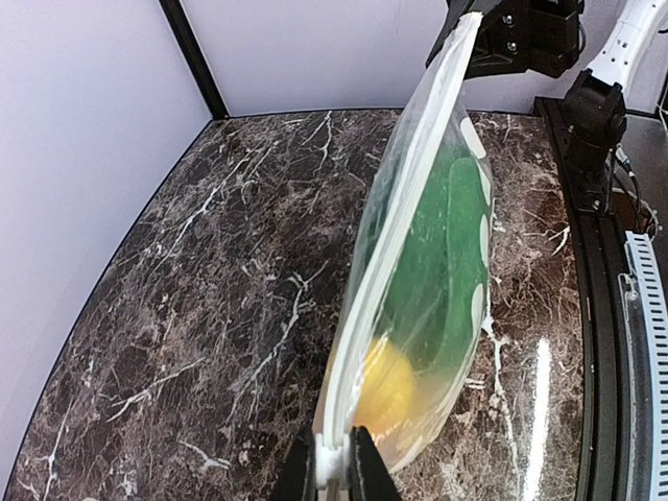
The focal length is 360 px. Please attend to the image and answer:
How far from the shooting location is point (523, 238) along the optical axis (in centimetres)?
40.1

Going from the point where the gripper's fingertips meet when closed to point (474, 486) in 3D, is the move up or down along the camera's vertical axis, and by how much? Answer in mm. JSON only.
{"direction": "down", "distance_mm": 159}

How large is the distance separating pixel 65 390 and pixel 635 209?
0.872m

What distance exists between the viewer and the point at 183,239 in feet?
1.777

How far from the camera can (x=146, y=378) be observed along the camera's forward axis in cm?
40.2

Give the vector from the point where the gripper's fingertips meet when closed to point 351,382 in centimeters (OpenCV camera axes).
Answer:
(0.5, -1.8, 0.3)

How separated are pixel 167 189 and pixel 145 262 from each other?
0.179m

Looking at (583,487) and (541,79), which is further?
(541,79)

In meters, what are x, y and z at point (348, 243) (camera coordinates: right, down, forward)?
(0.030, -0.011, 0.461)

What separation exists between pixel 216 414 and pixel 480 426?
0.906 feet

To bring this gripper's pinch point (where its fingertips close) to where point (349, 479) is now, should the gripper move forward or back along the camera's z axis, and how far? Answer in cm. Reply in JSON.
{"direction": "back", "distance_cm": 1.7}

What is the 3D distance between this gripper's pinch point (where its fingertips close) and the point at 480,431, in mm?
268

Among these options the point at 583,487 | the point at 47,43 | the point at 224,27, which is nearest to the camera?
the point at 583,487

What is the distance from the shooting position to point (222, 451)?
0.329 m

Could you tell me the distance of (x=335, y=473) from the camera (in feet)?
0.253

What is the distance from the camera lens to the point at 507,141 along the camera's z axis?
51.4 cm

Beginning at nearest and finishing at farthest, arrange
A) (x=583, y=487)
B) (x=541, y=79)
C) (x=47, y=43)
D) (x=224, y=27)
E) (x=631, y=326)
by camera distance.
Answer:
(x=583, y=487) < (x=631, y=326) < (x=47, y=43) < (x=541, y=79) < (x=224, y=27)

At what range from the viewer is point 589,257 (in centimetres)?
35.8

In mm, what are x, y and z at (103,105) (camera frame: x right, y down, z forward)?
(-402, -265, 528)

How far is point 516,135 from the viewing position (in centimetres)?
51.9

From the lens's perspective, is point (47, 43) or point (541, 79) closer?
point (47, 43)

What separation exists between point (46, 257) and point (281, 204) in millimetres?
398

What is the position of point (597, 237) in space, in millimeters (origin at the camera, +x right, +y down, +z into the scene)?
(353, -19, 371)

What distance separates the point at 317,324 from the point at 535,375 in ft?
0.802

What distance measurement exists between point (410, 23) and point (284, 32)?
256 millimetres

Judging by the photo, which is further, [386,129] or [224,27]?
[224,27]

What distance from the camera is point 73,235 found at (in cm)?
50.3
